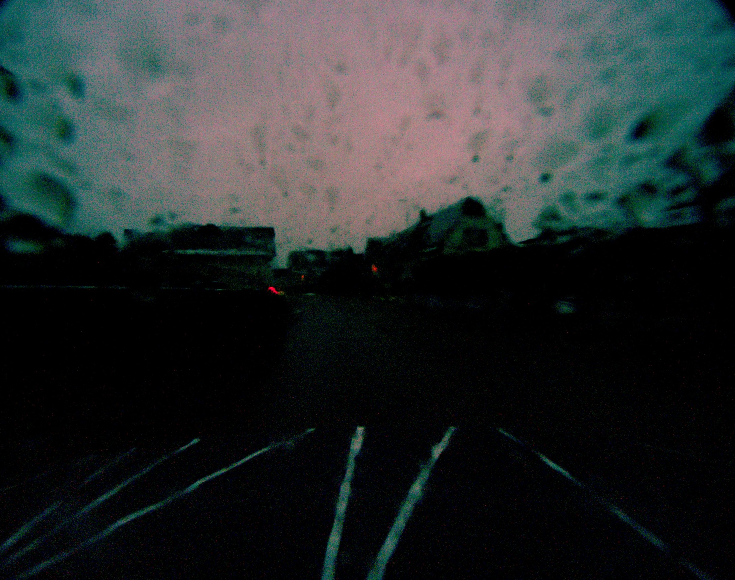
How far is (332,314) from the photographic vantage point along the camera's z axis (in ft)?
58.2

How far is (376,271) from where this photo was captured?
131ft

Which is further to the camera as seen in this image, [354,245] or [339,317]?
[354,245]

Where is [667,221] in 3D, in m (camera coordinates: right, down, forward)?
(6.45, -1.46, 6.05)

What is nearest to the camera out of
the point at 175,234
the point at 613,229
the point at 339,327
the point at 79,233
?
the point at 339,327

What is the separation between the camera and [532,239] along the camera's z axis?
150 ft

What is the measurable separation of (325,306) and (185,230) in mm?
22720

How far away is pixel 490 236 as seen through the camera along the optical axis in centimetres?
2231

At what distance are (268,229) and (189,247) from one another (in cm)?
989

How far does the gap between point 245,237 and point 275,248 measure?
13.5ft

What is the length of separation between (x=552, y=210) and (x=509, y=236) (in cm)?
722

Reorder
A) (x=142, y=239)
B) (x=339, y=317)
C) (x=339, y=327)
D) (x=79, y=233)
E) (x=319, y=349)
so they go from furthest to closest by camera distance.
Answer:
(x=142, y=239) → (x=79, y=233) → (x=339, y=317) → (x=339, y=327) → (x=319, y=349)

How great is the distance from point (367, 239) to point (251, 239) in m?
34.2

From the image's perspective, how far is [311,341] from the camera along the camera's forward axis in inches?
348

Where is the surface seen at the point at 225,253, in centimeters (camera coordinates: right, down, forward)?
(-1606, -408, 3017)

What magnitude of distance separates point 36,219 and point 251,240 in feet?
81.8

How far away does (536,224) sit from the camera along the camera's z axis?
26.5 metres

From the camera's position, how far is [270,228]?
36598mm

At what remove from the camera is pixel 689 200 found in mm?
7888

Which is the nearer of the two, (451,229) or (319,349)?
(319,349)

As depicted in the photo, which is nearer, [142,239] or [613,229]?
[613,229]

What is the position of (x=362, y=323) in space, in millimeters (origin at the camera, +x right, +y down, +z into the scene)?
(-277, 1560, 12525)

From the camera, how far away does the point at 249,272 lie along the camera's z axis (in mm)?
31782
